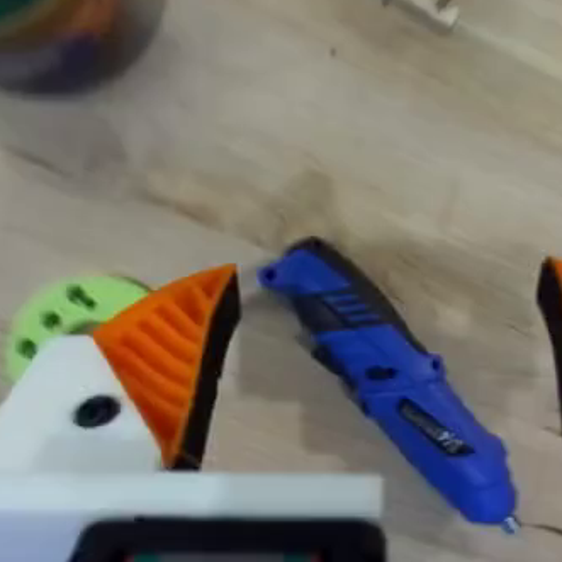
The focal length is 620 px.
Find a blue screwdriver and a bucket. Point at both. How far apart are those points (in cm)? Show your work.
Blue screwdriver: pixel (367, 348), depth ~ 33.7 cm
Bucket: pixel (38, 51), depth ~ 31.2 cm
Offset across the image ~ 22.6 cm
Depth offset = 33.7 - 31.2 = 2.5 cm
Straight-line distance = sqrt(offset across the image**2 + depth offset**2) = sqrt(22.6**2 + 2.5**2) = 22.7 cm
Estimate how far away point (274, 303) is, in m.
0.387
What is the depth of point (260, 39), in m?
0.392
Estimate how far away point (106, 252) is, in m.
0.371
